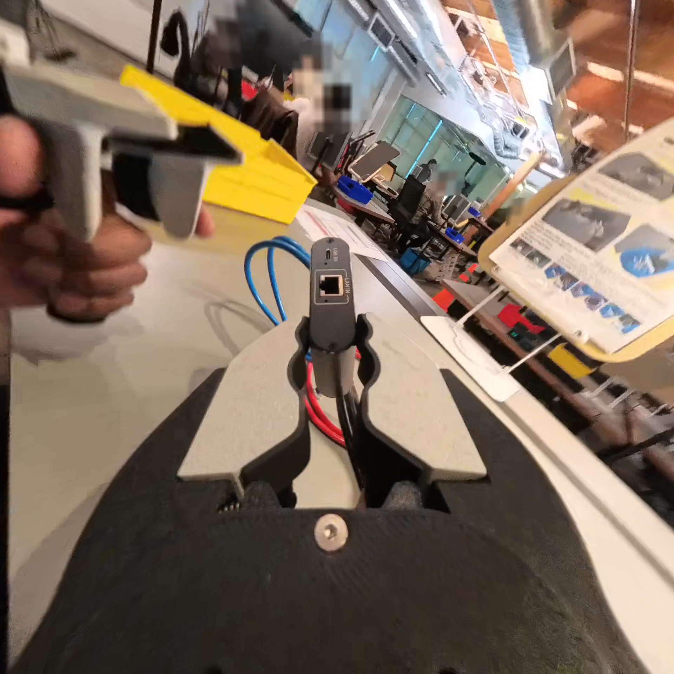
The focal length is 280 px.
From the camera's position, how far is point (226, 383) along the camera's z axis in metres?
0.09

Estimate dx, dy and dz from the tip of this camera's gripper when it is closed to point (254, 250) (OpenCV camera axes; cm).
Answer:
(-8.0, -7.6, 13.3)

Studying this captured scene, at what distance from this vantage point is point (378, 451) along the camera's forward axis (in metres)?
0.07

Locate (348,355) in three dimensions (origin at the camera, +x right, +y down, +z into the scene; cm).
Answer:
(0.5, 0.8, 12.5)

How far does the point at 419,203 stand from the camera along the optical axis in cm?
374.9

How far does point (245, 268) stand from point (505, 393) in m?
0.53

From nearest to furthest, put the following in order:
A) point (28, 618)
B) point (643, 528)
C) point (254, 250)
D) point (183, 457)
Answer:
point (183, 457) → point (28, 618) → point (254, 250) → point (643, 528)

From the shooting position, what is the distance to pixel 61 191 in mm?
120

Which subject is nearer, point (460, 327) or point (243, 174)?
point (243, 174)

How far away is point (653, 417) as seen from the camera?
1530 millimetres

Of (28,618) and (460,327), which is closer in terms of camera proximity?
(28,618)

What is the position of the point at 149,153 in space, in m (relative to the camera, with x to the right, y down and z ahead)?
(-0.102, -0.100, 0.155)

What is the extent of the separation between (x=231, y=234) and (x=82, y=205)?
1.193 feet

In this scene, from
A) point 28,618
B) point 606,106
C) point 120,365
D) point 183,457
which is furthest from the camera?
point 606,106

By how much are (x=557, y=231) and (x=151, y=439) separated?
716 mm

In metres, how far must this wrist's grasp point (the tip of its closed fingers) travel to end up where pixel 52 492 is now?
0.18

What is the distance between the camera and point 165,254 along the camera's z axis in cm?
33.8

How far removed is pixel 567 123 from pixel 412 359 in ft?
21.26

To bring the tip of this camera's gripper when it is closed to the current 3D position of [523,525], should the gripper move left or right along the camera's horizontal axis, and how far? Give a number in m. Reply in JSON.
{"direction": "right", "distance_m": 0.037}

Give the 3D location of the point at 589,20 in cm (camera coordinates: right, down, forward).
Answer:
(299.5, -374.7, 334.8)

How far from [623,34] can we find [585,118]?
2.18 m

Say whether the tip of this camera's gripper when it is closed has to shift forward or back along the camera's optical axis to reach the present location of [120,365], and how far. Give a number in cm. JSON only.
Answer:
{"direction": "forward", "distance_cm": 7.3}

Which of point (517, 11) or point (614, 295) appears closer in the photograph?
point (614, 295)

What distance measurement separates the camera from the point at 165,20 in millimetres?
4343

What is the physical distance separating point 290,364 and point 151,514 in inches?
2.05

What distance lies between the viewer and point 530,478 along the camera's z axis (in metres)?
0.06

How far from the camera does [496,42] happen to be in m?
4.32
